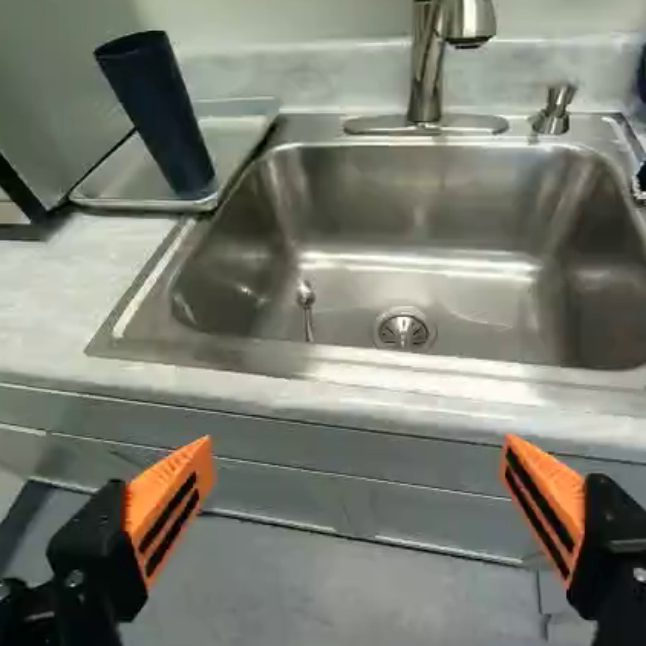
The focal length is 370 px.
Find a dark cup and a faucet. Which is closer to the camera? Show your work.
Dark cup: at (141, 68), depth ≈ 41.1 cm
Faucet: at (453, 11), depth ≈ 33.3 cm
Compare the depths: 33.3 < 41.1
Closer to the camera: faucet
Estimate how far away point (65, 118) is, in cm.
49.3
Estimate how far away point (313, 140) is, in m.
0.61
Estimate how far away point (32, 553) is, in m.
1.05
